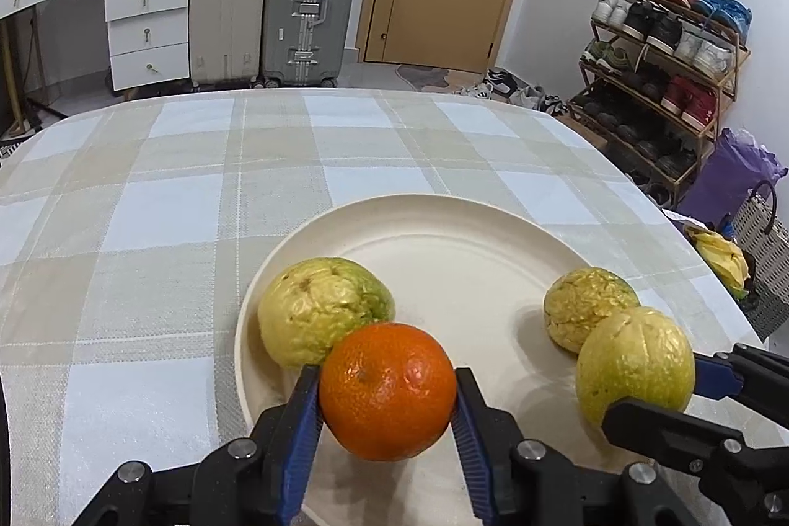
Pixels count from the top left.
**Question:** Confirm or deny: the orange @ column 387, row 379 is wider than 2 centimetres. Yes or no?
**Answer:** Yes.

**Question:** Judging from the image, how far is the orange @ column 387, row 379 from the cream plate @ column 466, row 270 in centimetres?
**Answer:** 12.6

